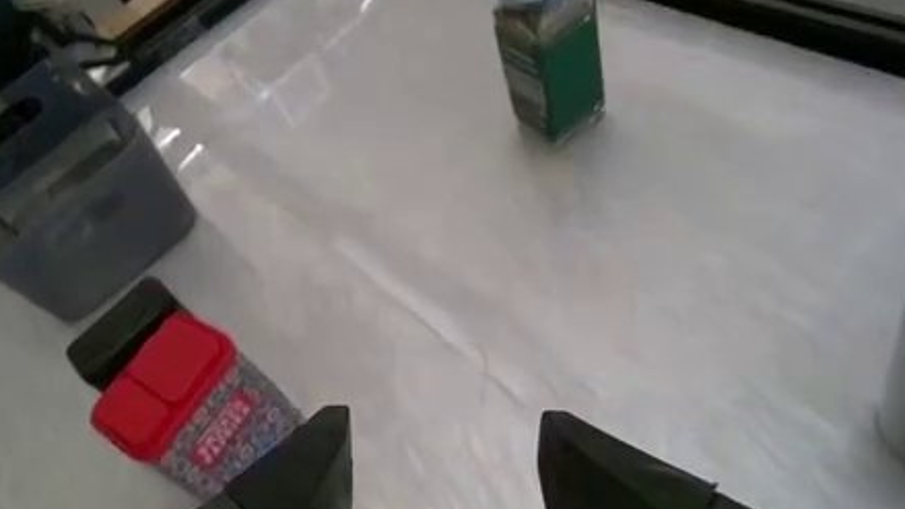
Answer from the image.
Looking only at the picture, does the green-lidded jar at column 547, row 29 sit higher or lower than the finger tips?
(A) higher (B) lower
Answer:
(A) higher
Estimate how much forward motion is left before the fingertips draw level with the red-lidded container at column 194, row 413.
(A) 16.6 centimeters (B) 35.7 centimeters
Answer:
(A) 16.6 centimeters
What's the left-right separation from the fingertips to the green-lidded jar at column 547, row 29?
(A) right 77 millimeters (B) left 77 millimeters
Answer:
(A) right 77 millimeters
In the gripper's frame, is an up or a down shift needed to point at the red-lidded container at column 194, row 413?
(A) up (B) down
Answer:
(B) down
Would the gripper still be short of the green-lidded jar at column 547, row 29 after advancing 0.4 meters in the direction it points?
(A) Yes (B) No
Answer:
(B) No
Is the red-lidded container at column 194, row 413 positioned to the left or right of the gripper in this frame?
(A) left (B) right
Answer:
(A) left
